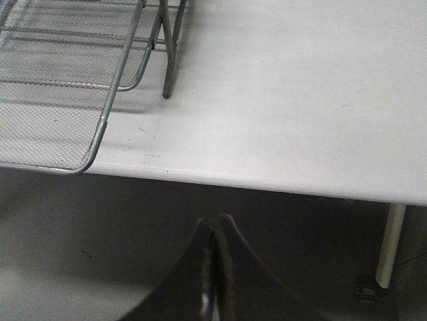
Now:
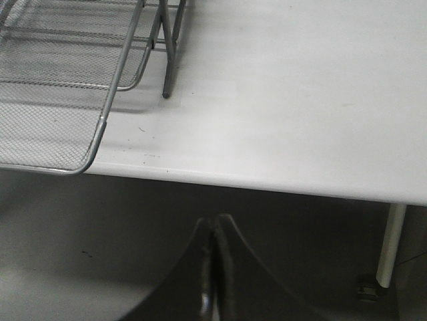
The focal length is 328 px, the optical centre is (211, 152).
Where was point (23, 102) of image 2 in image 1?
[24, 102]
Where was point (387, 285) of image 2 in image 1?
[386, 286]
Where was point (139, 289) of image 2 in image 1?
[140, 290]
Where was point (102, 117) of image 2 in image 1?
[102, 117]
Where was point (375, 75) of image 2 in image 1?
[375, 75]
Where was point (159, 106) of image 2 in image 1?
[160, 106]
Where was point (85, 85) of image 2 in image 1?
[86, 85]
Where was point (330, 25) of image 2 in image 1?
[330, 26]
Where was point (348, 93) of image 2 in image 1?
[348, 93]
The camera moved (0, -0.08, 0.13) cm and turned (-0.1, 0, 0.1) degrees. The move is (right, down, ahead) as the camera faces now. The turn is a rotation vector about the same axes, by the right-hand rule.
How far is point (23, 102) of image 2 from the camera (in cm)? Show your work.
Same point in image 1: (24, 102)
Lens distortion: small
Without the rotation = (24, 102) rotated by (0.1, 0, -0.1) degrees = (24, 102)
Disparity in x = 24 - 23 = 1 px, too small to triangulate
Depth by eye ≈ 45.9 cm
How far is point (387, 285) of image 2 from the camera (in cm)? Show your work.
Same point in image 1: (386, 286)
Lens distortion: small
Without the rotation = (386, 286) rotated by (0.1, 0, -0.1) degrees = (386, 285)
Disparity in x = 386 - 387 = -1 px, too small to triangulate
Depth by eye ≈ 89.9 cm
